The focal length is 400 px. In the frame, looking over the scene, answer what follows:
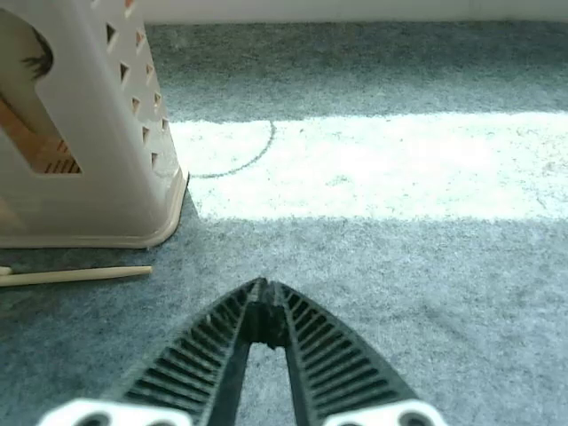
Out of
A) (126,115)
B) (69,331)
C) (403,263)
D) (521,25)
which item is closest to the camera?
(126,115)

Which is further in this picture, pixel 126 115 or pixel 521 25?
pixel 521 25

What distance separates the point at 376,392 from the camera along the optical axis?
80 millimetres

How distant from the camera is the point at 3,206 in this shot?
196 millimetres

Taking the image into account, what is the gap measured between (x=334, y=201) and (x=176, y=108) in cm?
14.6

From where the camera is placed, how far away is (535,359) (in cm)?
18.7

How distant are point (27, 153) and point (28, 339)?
0.285 ft

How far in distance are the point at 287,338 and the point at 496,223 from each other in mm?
183

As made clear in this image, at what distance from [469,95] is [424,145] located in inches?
3.07

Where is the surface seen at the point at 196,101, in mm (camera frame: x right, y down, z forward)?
(-75, -86, 309)

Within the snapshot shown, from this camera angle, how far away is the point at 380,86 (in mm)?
327

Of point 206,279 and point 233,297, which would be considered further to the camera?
point 206,279

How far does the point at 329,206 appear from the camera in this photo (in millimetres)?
245

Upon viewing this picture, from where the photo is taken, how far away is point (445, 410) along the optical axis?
6.81 inches

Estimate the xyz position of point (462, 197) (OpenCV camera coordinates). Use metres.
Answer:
(0.106, -0.010, 0.252)

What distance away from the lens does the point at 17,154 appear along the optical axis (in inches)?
6.66

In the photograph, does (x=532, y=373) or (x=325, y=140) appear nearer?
(x=532, y=373)

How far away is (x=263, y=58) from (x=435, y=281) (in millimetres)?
244

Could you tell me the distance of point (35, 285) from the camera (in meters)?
0.206

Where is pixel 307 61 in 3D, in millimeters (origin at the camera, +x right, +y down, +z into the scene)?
(12, -133, 350)

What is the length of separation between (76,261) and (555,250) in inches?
10.44

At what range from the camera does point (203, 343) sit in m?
0.097

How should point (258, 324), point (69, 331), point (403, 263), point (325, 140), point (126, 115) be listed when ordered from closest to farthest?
point (258, 324)
point (126, 115)
point (69, 331)
point (403, 263)
point (325, 140)
